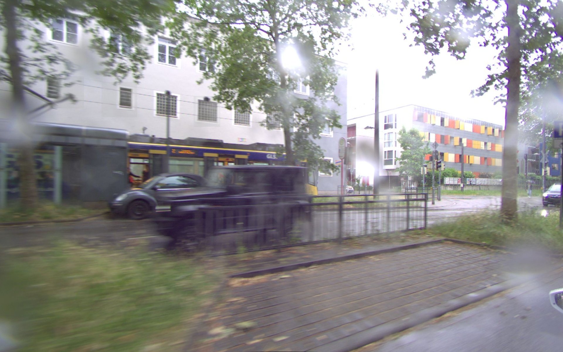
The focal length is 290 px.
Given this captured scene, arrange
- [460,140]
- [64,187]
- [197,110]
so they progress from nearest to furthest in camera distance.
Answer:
[64,187], [197,110], [460,140]

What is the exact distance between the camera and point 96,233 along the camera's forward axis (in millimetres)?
10364

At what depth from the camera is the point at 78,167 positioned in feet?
39.1

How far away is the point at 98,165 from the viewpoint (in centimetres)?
1046

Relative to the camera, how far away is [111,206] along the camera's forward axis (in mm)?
9111

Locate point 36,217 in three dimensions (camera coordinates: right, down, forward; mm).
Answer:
(-7031, 1075, 8222)

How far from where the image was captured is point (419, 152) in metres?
38.0

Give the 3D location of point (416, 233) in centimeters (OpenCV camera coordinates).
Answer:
(309, 123, 674)

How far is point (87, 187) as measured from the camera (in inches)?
404

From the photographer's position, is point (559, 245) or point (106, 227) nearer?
point (559, 245)

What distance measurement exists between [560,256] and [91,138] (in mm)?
13486

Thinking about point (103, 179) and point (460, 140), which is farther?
point (460, 140)

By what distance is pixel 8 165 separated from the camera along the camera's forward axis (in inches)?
424

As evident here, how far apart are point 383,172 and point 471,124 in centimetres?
2049

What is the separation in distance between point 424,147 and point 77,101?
3722 centimetres

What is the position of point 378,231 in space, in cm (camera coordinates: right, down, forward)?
(205, 111, 627)

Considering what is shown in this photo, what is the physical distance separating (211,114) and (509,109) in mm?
19518

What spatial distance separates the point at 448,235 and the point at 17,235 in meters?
11.6

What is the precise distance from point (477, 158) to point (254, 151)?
2111 inches

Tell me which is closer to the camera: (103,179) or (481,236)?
(481,236)

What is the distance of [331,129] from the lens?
2929 centimetres

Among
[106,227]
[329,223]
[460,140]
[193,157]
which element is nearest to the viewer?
[329,223]

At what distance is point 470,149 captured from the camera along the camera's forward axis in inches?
2066
